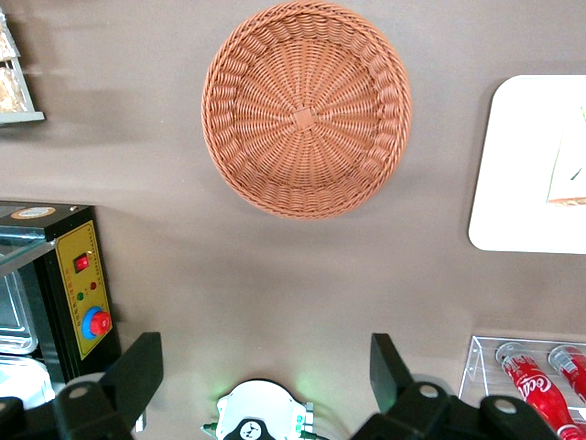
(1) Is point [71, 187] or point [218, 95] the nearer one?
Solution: Point [218, 95]
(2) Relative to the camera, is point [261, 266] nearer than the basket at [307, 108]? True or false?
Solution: False
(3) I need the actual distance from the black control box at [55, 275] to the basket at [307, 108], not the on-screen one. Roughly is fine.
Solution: 46 cm
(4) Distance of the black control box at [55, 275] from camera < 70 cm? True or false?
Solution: True
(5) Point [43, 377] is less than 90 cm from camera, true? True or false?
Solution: True
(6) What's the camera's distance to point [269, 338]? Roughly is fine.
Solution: 69 cm
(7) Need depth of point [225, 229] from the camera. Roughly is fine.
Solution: 62 cm
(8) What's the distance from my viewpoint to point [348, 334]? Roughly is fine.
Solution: 67 cm
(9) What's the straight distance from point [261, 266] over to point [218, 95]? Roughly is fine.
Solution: 30 cm
